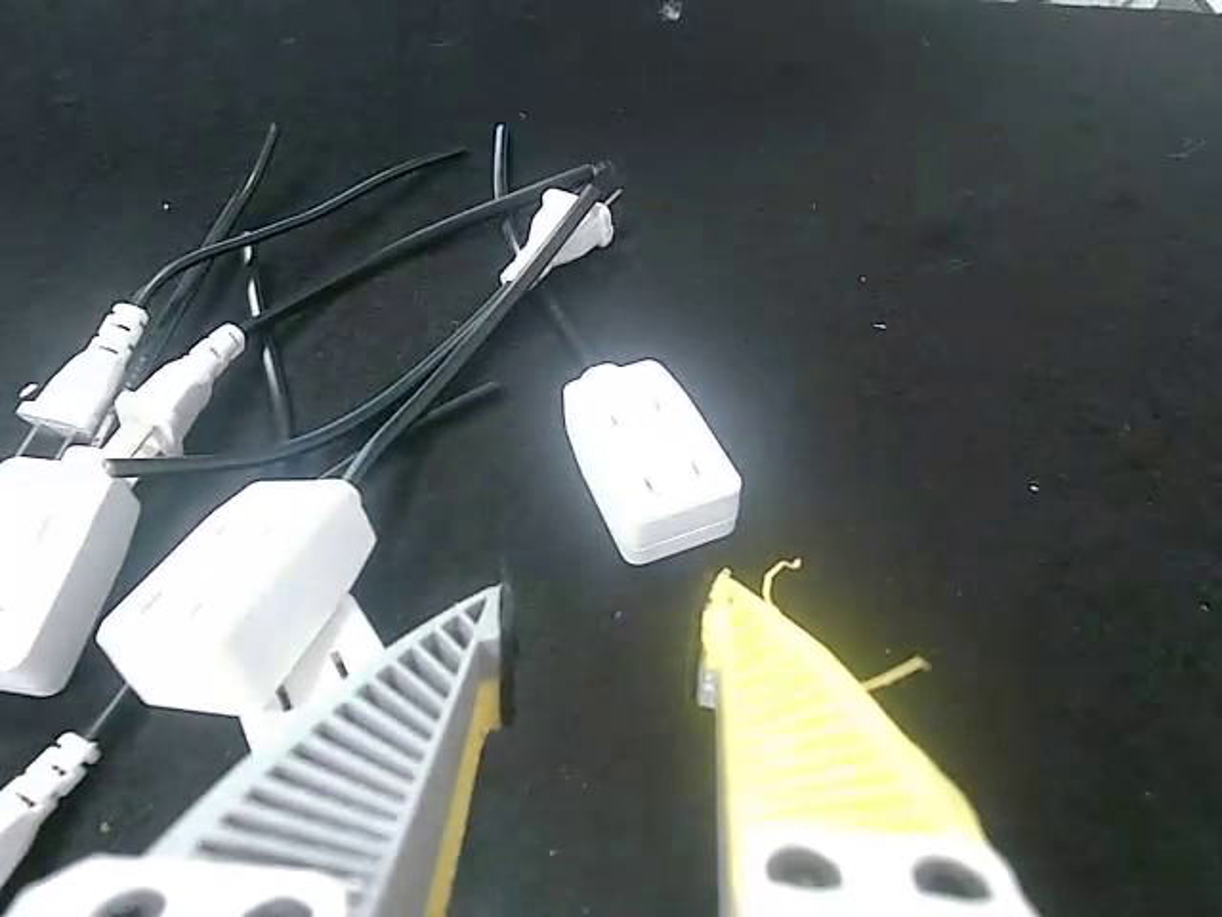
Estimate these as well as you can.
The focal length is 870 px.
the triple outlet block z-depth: 8 inches
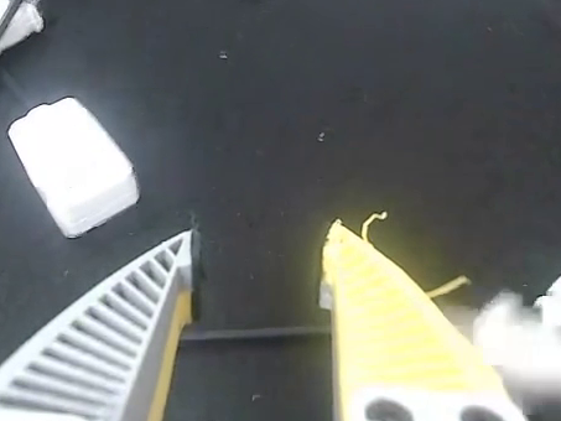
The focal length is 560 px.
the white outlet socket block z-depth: 8 inches
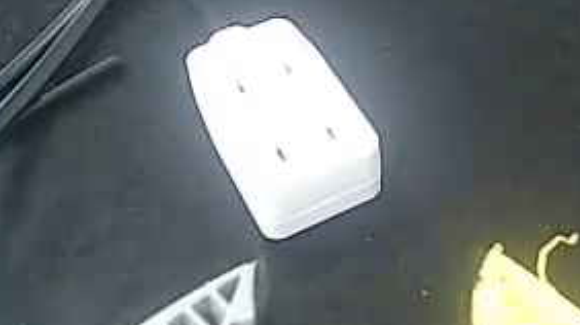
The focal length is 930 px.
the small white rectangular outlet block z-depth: 8 inches
